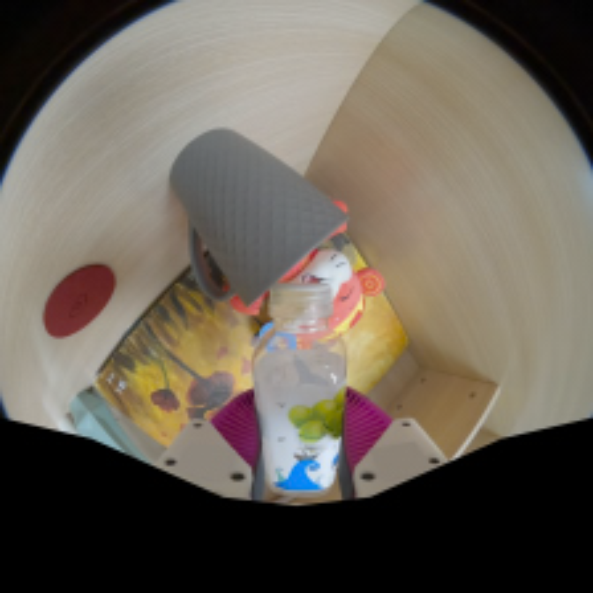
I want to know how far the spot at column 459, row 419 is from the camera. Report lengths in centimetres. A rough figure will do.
Approximately 29 centimetres

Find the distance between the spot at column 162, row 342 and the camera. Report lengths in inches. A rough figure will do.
Approximately 11 inches

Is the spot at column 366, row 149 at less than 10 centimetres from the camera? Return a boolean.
False

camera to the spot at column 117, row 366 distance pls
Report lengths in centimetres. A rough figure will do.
Approximately 27 centimetres

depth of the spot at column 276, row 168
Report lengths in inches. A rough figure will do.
Approximately 5 inches

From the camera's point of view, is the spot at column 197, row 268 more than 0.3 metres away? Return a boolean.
False

